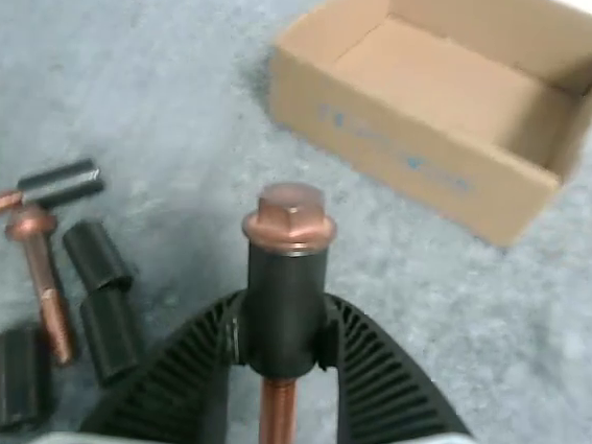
Give me the range from the camera to pixel (83, 298). 20.3 centimeters
For this image, determine the depth of pixel (404, 318). 20.8 centimeters
Say whether pixel (513, 210) is located less than 29 centimeters from the camera that shot this. Answer yes or no. yes
